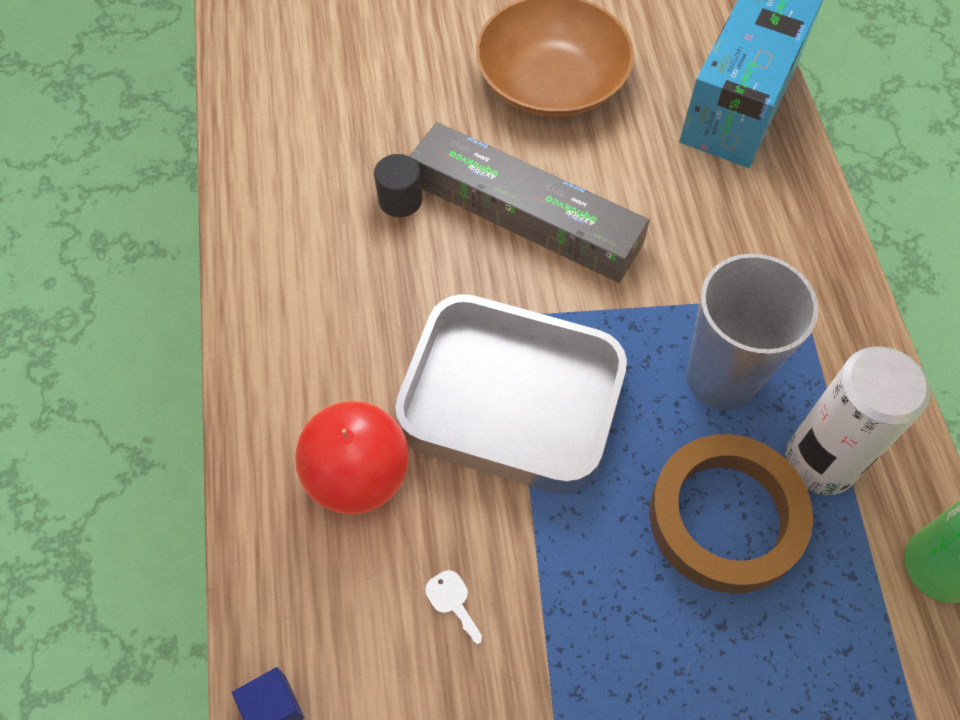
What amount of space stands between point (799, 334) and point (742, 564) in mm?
159

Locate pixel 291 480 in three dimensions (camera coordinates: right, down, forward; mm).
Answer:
(-137, 88, 701)

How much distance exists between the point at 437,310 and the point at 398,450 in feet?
0.43

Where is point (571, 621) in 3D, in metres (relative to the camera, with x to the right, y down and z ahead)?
(0.062, 0.177, 0.652)

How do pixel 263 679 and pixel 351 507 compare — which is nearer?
pixel 263 679

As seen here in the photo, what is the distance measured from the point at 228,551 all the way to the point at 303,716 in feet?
0.42

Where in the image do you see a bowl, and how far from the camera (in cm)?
(554, 55), 88.8 cm

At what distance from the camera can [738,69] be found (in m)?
0.78

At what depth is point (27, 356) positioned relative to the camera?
143.5cm

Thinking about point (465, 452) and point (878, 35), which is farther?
point (878, 35)

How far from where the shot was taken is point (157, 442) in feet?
4.50

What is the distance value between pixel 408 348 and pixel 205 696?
27.30 inches

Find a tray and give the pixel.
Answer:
(512,393)

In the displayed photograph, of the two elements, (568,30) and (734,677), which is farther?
(568,30)

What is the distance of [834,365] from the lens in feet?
2.44

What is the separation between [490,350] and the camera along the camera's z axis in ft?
2.44

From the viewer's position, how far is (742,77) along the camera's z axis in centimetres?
77.6

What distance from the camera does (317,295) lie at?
773 millimetres

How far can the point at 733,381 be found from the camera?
671mm
